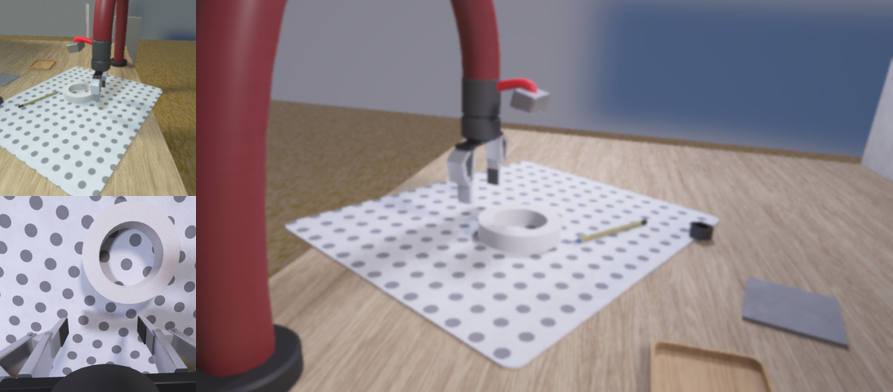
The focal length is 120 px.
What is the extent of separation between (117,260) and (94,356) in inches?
6.18

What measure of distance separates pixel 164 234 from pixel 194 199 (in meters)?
0.069

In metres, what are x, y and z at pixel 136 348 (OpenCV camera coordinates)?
(0.065, 0.091, 0.189)

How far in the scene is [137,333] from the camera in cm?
18.3

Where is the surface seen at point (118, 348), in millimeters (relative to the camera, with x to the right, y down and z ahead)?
(35, 91, 190)

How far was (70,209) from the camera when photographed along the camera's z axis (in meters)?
0.148

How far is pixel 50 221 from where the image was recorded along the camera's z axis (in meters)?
0.152

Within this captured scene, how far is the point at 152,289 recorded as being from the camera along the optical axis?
0.142 meters

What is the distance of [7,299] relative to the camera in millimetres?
178

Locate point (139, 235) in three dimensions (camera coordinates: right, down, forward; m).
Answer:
(0.055, -0.077, 0.151)

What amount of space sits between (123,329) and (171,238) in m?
0.138

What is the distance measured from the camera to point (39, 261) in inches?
6.46

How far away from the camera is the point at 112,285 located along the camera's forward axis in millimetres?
143

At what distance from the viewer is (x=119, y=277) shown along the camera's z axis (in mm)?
164

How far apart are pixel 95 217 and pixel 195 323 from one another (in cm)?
21.4

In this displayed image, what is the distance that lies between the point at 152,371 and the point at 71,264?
0.221 m

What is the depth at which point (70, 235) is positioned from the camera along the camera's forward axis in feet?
0.508

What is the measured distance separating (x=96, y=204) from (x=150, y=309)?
16.0 cm
